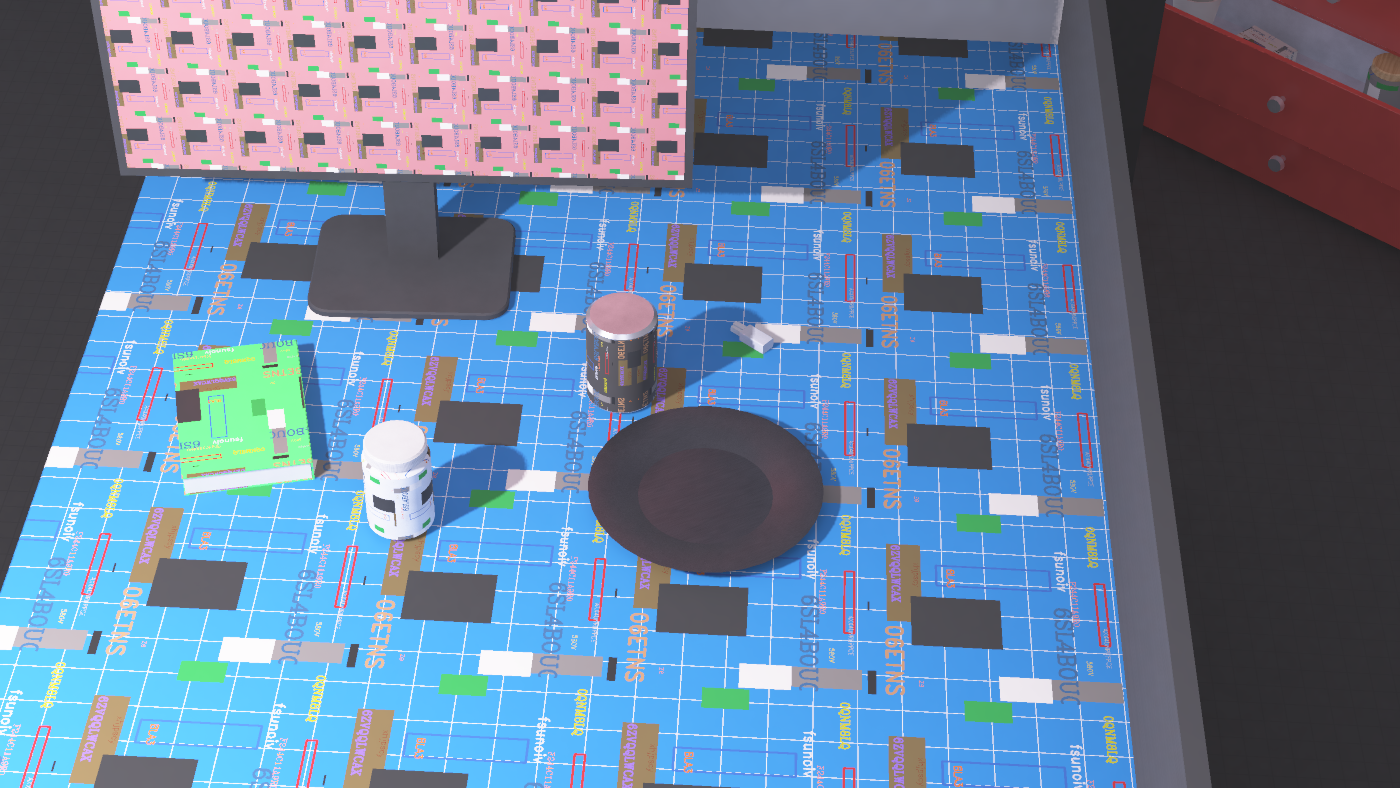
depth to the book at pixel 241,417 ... 2.50 m
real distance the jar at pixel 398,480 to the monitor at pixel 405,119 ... 0.43 m
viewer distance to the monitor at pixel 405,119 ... 2.57 m
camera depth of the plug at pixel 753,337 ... 2.63 m
